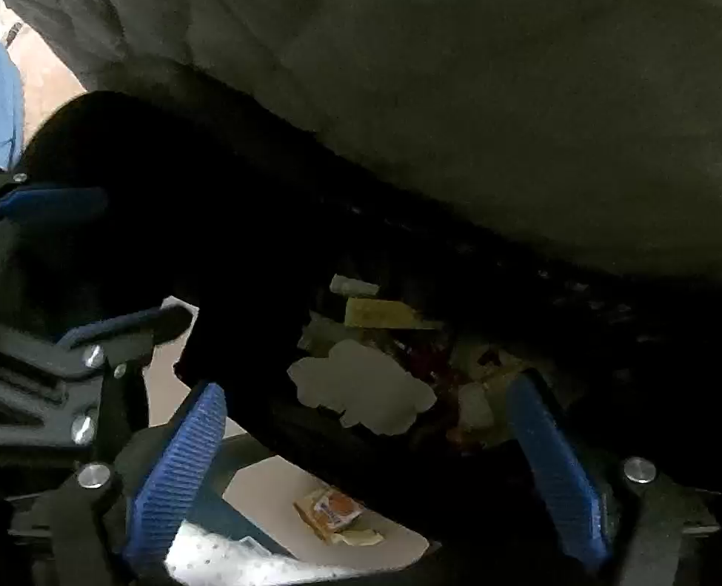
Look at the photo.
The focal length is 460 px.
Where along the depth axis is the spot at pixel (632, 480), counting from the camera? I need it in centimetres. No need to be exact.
7 cm.
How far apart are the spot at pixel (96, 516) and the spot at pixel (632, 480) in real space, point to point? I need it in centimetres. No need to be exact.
10 cm.
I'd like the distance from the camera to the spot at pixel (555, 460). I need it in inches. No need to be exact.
3 in.
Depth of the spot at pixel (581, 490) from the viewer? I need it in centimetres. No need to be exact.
7 cm.
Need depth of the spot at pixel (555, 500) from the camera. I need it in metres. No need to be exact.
0.08 m.
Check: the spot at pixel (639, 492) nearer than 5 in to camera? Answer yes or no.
Yes.
